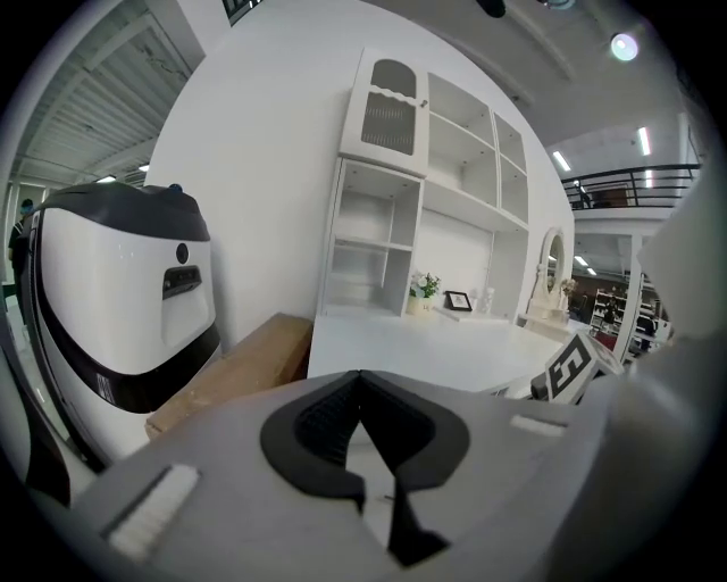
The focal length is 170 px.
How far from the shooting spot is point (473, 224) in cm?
84.6

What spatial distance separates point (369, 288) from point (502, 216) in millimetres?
714

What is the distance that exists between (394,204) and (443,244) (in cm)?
34.5

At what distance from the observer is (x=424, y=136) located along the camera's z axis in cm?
46.7

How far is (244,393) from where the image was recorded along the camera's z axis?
0.250 m

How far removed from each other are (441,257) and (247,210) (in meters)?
0.963

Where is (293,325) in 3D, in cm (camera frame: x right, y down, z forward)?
(-24.8, 13.7, 60.4)

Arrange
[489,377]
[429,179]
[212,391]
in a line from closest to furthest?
1. [212,391]
2. [489,377]
3. [429,179]

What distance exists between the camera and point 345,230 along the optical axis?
28.78 inches

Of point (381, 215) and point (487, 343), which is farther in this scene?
point (381, 215)

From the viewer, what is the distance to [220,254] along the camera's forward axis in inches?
25.17

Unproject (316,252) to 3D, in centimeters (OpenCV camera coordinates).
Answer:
(-19.1, -15.5, 71.8)

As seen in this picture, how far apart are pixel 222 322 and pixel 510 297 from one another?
1521 mm

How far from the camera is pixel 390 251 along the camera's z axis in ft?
2.430

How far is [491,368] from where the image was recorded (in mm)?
305

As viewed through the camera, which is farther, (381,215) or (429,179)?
(381,215)

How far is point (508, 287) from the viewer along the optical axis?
80.2 centimetres

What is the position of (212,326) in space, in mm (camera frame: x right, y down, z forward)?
(-544, 140, 510)

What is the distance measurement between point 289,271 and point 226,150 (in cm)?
67.5

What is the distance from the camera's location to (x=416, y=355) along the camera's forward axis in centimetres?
34.8

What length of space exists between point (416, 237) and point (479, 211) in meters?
0.420

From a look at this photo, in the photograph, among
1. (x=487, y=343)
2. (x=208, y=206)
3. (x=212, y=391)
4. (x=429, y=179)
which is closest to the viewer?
(x=212, y=391)

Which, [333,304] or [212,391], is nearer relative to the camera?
[212,391]
